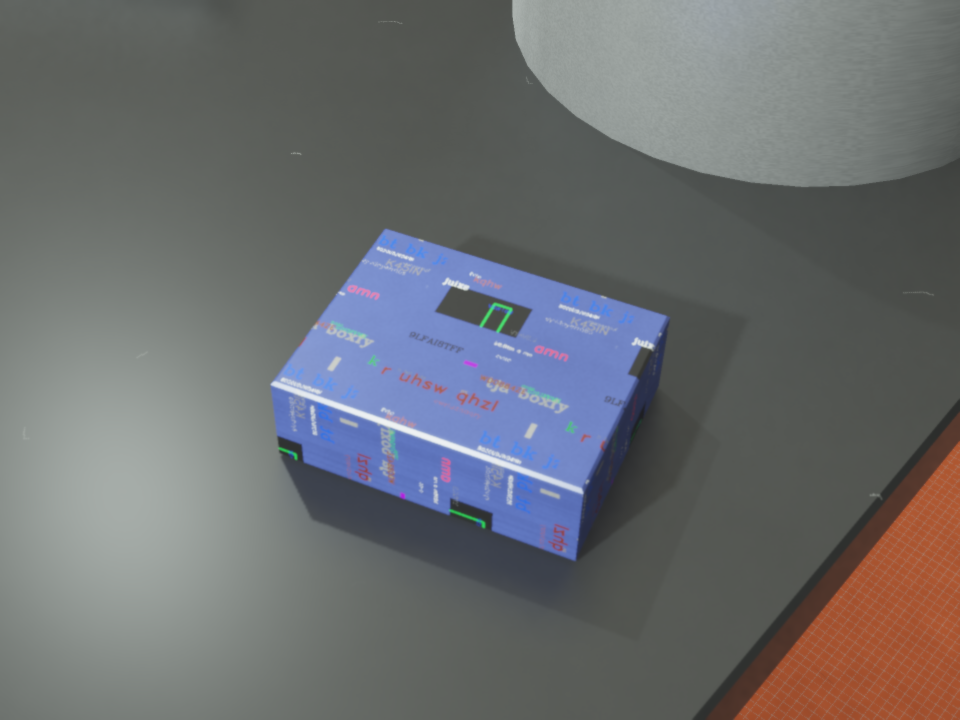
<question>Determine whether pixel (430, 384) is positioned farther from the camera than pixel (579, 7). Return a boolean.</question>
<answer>False</answer>
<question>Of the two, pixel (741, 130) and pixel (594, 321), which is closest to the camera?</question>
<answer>Pixel (594, 321)</answer>
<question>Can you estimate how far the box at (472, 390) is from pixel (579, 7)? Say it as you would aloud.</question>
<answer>Sixteen centimetres</answer>
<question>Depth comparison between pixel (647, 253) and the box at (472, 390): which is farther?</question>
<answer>Pixel (647, 253)</answer>
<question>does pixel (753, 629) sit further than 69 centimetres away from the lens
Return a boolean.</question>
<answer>False</answer>
